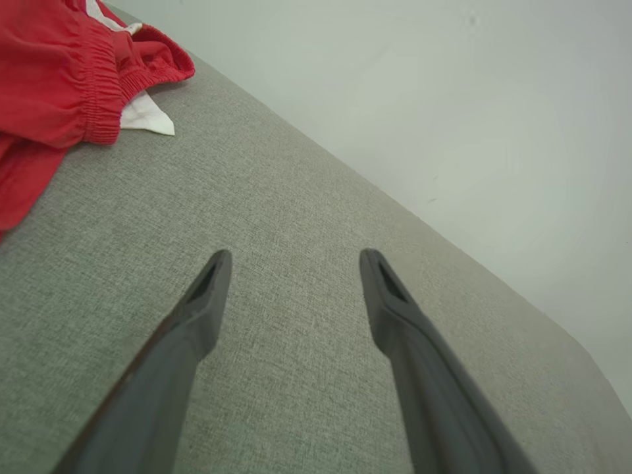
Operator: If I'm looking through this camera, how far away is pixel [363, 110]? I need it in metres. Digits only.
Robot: 0.545
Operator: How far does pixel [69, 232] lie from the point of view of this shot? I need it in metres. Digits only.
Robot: 0.137
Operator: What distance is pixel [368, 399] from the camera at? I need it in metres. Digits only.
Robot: 0.188
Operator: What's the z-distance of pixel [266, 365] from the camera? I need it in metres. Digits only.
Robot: 0.161
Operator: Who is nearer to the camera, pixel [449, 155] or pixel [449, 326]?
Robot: pixel [449, 326]
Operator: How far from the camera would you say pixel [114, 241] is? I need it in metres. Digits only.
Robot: 0.148
